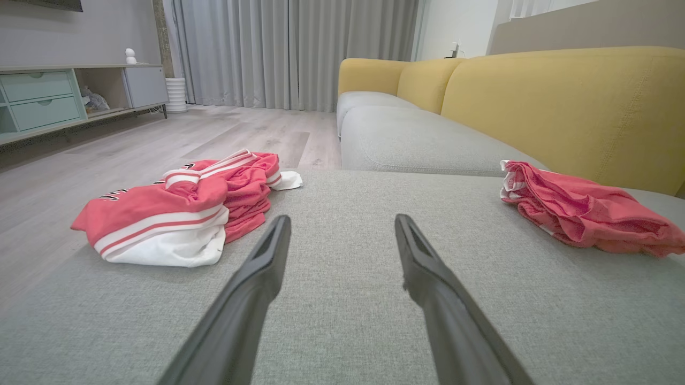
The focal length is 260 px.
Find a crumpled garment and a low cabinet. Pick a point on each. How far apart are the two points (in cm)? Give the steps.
Crumpled garment: pixel (182, 214), depth: about 24.1 cm
Low cabinet: pixel (53, 101), depth: about 150.4 cm
Gap across the image: about 176.0 cm
Depth gap = 150.4 - 24.1 = 126.3 cm
Total distance = sqrt(gap across the image^2 + depth gap^2) = sqrt(176.0^2 + 126.3^2) = 216.6 cm
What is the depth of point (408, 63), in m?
2.704
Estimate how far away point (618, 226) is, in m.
0.255
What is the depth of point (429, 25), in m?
2.847
